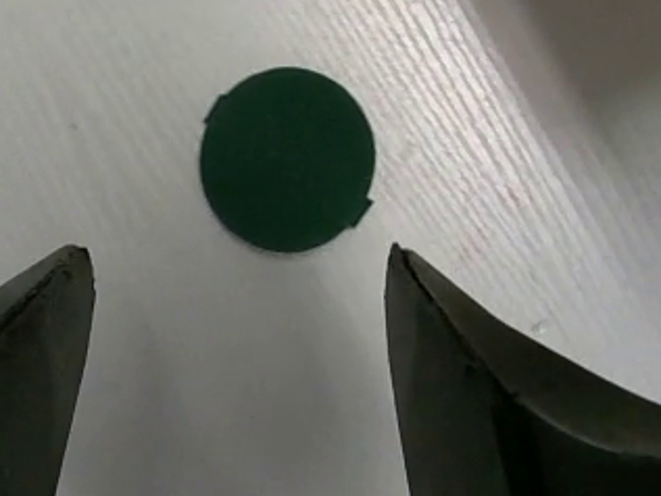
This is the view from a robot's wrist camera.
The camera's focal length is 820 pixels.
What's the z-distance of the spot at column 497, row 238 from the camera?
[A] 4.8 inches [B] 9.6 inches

B

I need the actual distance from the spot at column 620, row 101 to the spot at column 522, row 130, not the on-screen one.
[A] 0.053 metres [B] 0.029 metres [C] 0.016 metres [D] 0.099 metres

B

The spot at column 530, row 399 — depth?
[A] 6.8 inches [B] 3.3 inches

B

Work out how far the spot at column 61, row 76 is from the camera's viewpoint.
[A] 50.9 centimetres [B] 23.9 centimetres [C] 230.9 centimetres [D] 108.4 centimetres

B

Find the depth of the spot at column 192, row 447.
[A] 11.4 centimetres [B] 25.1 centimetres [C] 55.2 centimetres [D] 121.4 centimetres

B

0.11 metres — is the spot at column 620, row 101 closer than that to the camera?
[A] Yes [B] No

B

